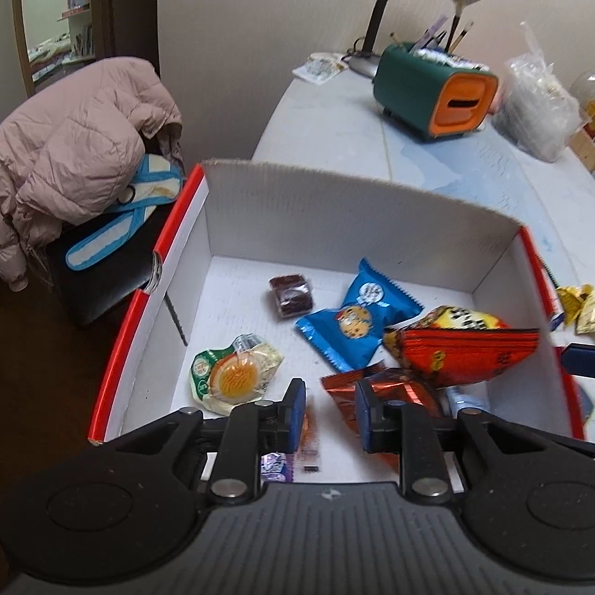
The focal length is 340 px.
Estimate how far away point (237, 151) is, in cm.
108.6
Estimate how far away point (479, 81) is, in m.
0.45
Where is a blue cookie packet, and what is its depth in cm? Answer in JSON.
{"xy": [357, 316], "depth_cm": 26.7}
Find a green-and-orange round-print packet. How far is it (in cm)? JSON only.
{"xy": [233, 371], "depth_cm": 22.2}
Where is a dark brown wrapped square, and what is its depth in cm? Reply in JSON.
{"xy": [290, 295], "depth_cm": 27.5}
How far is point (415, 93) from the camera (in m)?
0.45
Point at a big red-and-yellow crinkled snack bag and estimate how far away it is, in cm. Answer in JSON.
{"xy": [462, 348], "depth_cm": 22.0}
